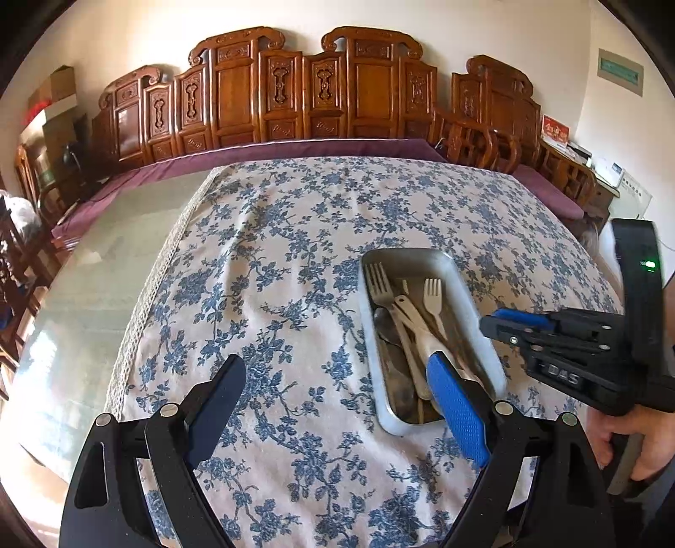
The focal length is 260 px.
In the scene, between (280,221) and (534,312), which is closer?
(534,312)

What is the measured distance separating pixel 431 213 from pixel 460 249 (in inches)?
4.43

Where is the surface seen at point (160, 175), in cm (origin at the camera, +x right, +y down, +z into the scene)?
(-81.7, -51.4, 91.9)

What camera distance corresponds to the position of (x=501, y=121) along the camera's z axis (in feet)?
3.56

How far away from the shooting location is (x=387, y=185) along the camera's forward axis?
0.55 m

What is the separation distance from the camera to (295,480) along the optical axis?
18.5 cm

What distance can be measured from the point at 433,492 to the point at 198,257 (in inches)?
17.57

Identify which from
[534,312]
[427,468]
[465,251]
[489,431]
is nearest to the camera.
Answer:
[489,431]

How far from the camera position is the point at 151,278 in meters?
0.34

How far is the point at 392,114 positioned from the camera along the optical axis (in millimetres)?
1102

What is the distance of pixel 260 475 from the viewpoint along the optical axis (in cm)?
18.5

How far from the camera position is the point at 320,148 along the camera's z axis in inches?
40.50

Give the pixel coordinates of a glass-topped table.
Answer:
(101, 270)

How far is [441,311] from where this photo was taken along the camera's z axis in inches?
12.50

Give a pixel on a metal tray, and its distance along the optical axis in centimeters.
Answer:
(469, 314), 26.8 centimeters

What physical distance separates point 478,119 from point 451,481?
5.347 ft

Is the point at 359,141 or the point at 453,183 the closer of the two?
the point at 453,183

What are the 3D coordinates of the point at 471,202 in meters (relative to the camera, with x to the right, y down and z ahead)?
(0.313, -0.196, 0.528)

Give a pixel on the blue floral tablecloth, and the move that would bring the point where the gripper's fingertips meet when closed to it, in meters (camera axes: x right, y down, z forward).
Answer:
(295,253), offset (-0.062, -0.085, 0.255)

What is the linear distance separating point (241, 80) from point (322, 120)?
490mm
